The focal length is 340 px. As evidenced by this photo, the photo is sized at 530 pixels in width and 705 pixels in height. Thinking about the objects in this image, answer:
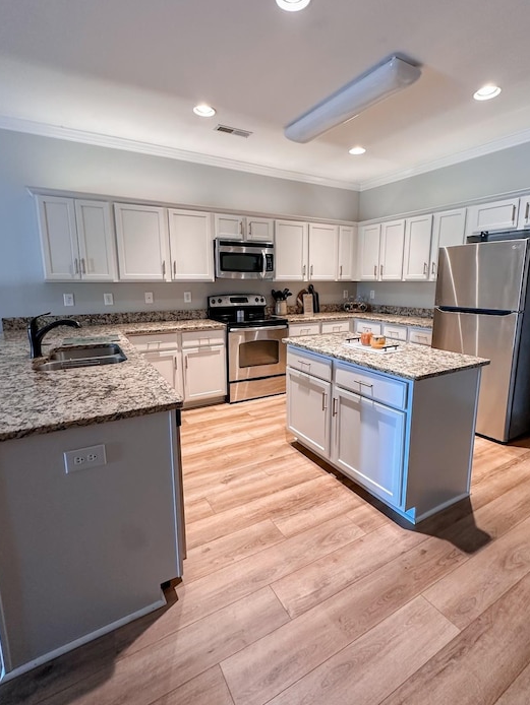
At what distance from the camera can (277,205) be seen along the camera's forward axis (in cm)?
456

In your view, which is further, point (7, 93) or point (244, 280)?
point (244, 280)

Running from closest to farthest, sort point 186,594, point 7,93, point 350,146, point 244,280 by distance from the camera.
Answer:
point 186,594 → point 7,93 → point 350,146 → point 244,280

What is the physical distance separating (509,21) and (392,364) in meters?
1.94

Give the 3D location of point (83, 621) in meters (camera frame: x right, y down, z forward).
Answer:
(-0.70, 1.05, 1.41)

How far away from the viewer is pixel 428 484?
1996mm

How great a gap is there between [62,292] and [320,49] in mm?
3108

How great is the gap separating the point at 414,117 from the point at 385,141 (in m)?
0.57

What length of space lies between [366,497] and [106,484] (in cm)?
162

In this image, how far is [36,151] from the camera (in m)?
3.28

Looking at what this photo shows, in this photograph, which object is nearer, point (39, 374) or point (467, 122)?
point (39, 374)

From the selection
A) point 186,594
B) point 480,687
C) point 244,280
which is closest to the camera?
point 480,687

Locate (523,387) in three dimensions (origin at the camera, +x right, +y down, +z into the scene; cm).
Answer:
(224, 30, 285)

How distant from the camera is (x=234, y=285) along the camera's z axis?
437 cm

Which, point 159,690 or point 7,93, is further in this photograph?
point 7,93

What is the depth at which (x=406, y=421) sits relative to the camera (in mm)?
1834

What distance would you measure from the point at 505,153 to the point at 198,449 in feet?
13.7

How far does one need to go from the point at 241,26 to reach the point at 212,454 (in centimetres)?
282

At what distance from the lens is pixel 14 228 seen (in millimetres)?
3289

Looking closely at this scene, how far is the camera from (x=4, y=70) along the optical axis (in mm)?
2363

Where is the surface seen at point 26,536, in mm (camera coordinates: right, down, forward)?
(-814, 632, 1244)

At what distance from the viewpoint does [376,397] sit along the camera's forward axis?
1995mm

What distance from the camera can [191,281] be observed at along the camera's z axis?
13.1ft
